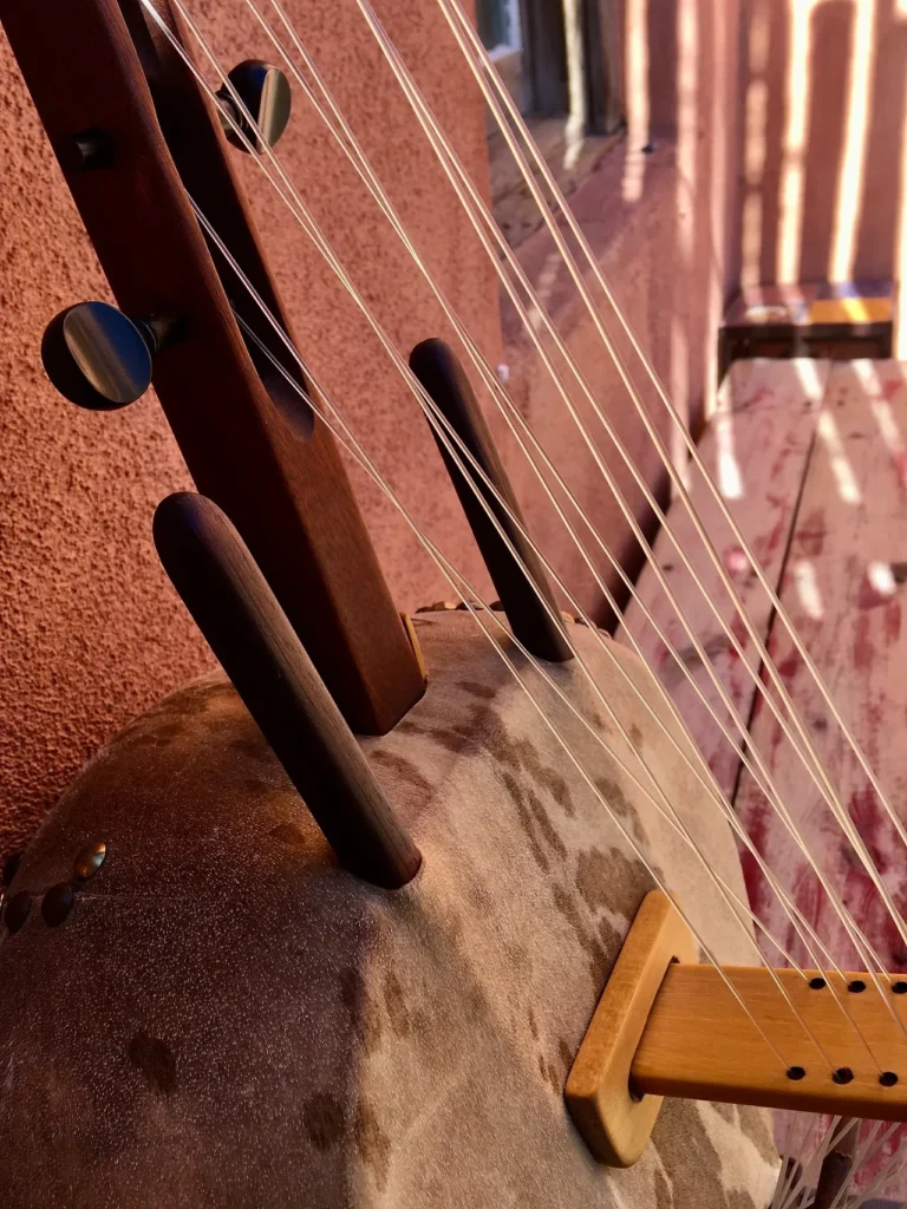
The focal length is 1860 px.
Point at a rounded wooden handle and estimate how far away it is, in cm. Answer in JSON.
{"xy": [281, 688], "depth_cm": 50.7}
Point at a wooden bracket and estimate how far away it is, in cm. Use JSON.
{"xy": [622, 1038], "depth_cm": 60.1}
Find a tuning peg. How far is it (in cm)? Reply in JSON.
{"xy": [102, 354], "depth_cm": 49.6}
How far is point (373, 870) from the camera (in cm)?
54.0
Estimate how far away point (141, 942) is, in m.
0.536
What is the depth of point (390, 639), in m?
0.620
